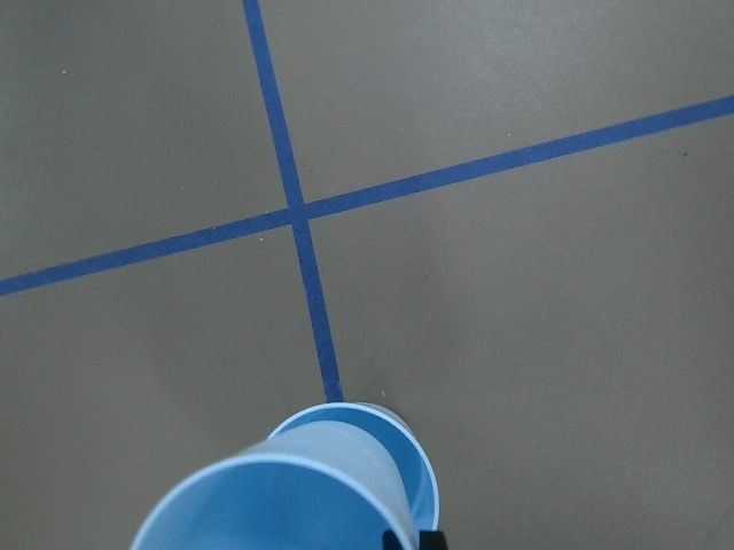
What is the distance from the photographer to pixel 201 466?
11.96 inches

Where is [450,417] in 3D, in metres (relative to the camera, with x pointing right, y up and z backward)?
(0.045, -0.079, -0.290)

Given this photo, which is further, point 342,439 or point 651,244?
point 651,244

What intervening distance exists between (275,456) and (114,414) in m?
0.175

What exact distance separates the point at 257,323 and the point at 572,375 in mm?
178

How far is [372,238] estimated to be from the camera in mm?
306

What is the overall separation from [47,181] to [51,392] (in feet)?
0.433

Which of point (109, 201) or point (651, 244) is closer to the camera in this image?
point (651, 244)

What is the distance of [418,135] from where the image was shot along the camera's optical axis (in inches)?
12.18

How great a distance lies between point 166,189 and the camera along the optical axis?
32.5cm

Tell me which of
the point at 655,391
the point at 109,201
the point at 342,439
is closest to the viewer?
the point at 342,439

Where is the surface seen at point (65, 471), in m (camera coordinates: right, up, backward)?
(-0.178, -0.118, -0.312)

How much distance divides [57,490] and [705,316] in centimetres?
37.9

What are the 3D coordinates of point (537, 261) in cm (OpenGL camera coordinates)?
(9.4, 0.6, -29.3)

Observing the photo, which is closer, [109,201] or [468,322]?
[468,322]

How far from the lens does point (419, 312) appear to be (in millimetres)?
298

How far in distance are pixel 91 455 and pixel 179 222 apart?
147 mm

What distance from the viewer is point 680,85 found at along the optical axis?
0.294 metres

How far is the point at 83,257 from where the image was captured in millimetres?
326

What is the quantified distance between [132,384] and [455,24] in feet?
0.942

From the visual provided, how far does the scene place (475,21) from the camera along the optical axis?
0.313m

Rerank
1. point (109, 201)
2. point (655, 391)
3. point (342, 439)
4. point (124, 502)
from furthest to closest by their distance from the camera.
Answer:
point (109, 201), point (124, 502), point (655, 391), point (342, 439)

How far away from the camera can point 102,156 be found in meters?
0.332
